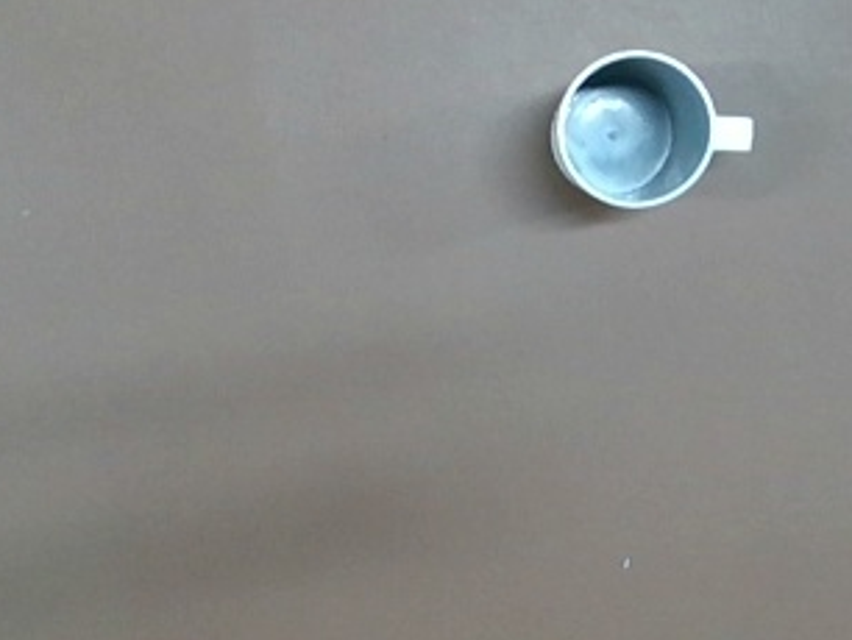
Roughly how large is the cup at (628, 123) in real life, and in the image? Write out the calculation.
Physical size ~ 9.7 cm
Endpoints: (575, 78), (694, 179)
Apparent size = sqrt((694 - 575)**2 + (179 - 78)**2) = 156 px
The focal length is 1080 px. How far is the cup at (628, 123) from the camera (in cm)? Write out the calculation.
Depth = focal length * physical size / apparent size = 1080 * 9.7 / 156 = 67.2 cm
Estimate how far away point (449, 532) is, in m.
0.704
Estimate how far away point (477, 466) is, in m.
0.697
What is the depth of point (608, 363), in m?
0.684
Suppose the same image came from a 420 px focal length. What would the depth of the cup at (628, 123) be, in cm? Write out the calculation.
Depth = focal length * physical size / apparent size = 420 * 9.7 / 156 = 26.1 cm
